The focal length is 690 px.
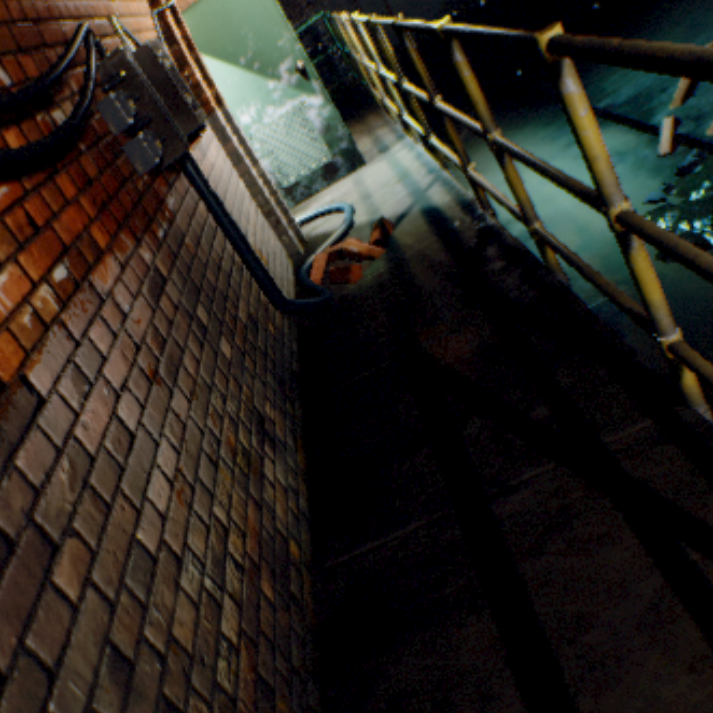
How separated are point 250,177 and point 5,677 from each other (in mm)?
4966

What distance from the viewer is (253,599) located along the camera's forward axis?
199 centimetres

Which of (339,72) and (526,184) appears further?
(339,72)

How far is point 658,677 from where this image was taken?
5.67ft

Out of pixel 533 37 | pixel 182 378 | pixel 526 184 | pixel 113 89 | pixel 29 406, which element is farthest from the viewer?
pixel 526 184

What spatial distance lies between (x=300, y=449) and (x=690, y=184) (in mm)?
3916

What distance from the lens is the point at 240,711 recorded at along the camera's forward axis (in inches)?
63.5

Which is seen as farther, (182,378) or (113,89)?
(113,89)

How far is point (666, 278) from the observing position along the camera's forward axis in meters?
4.87

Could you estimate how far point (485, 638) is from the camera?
202cm

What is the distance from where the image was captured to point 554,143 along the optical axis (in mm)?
7903

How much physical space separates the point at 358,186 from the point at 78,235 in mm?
4912

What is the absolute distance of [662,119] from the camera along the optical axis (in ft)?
21.8

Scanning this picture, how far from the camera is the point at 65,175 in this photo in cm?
219

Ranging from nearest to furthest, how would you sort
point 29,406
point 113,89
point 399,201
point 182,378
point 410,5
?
point 29,406 < point 182,378 < point 113,89 < point 399,201 < point 410,5

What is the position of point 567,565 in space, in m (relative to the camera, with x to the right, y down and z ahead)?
(0.59, 0.62, 2.11)

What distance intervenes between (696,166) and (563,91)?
427 centimetres

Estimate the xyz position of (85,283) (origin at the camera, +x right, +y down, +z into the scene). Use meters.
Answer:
(-0.81, -0.22, 1.96)

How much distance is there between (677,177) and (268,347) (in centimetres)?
387

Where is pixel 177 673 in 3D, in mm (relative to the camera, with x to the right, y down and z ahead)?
(-403, 709, 1449)

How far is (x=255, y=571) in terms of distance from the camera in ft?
6.90

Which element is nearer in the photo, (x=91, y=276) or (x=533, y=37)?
(x=533, y=37)

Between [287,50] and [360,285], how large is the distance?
320 centimetres
